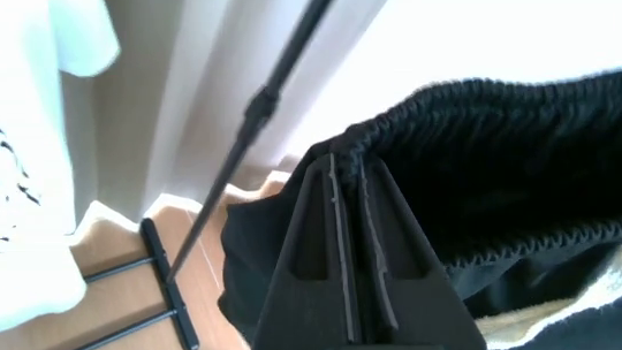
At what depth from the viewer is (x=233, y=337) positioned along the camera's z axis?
1066 millimetres

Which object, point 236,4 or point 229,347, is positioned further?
point 229,347

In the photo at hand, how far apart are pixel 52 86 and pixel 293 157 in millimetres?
789

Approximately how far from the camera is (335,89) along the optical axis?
96.0 cm

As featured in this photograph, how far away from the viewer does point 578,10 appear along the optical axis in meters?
0.884

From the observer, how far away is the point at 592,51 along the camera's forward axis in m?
0.956

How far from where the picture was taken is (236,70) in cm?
77.9

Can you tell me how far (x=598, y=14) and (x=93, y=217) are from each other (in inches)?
54.96

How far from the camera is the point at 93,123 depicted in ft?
2.553

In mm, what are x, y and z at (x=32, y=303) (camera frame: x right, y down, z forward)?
(-419, 194, 565)

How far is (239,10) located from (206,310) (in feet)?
2.657

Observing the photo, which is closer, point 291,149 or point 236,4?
point 236,4

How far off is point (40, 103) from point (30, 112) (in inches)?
0.71

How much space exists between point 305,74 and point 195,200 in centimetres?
58.7

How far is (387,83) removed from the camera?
1047 mm

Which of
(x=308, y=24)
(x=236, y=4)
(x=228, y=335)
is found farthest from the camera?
(x=228, y=335)

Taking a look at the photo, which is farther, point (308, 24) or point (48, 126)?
point (48, 126)

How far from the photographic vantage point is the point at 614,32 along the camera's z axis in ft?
3.008

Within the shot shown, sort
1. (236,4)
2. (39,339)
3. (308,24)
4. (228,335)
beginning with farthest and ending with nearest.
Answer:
(228,335) > (39,339) > (236,4) > (308,24)

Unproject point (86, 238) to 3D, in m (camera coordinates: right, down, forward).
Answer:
(-0.605, 0.173, 1.019)

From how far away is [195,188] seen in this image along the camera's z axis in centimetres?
113.5

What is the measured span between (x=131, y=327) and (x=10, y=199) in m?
0.728

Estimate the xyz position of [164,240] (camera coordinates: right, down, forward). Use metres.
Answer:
(-0.435, 0.193, 1.121)
